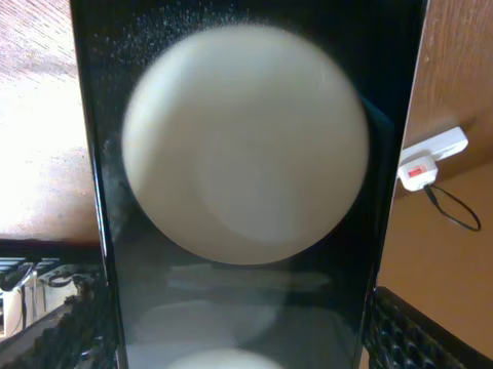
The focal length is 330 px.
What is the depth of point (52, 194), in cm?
32.2
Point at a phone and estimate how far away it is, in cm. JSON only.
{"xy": [272, 313], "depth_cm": 9.3}
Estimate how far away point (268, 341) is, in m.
0.096
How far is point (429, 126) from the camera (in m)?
0.450
